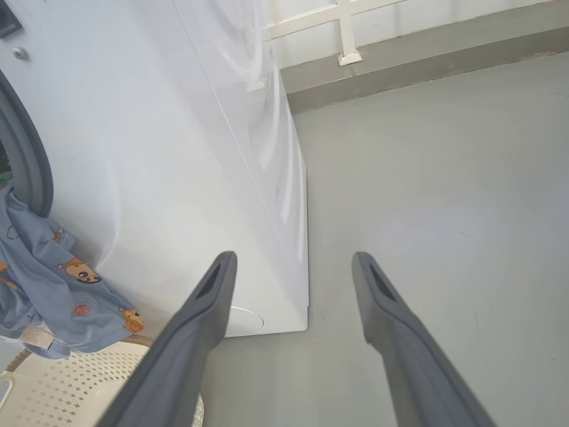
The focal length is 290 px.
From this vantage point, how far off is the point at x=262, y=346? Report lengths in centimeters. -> Somewhere near 41.4 centimeters.
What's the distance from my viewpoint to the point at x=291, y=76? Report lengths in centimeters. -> The camera is 84.1 centimeters from the point at x=291, y=76.
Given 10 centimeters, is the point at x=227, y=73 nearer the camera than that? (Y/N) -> N
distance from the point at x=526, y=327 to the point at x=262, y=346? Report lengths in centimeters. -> Around 33.0 centimeters, point to point.
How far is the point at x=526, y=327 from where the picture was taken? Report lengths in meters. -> The camera is 0.332 meters from the point at x=526, y=327.
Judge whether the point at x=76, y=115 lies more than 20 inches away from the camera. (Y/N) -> N
